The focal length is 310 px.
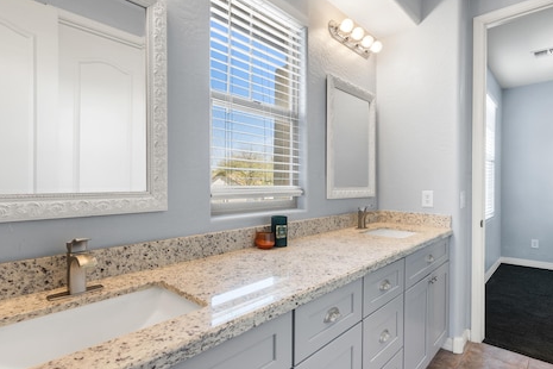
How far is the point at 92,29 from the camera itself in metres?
1.01

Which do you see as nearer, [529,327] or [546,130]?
[529,327]

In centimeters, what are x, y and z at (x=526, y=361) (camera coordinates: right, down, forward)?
(162, 115, 213)

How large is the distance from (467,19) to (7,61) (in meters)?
2.79

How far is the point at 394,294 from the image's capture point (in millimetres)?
1505

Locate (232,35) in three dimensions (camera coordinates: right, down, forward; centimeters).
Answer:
(-22, -73, 153)

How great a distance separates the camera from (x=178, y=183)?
1.24m

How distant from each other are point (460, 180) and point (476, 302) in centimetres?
93

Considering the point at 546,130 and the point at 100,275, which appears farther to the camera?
the point at 546,130

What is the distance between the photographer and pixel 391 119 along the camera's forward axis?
2536mm

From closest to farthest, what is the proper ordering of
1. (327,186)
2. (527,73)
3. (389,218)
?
(327,186)
(389,218)
(527,73)

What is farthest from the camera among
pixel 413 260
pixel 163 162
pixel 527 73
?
pixel 527 73

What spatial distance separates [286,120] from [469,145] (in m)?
1.46

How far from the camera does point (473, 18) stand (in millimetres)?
2407

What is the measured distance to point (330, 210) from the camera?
2084 mm

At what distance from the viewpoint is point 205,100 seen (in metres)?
1.34

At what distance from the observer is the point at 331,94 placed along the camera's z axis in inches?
79.8

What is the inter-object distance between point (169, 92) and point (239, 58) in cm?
50

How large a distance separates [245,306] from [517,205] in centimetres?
518

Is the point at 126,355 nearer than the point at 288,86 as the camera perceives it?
Yes

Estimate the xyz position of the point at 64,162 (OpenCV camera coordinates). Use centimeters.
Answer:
(-65, -7, 94)

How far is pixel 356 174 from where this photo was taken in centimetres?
231

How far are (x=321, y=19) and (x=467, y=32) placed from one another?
1191mm
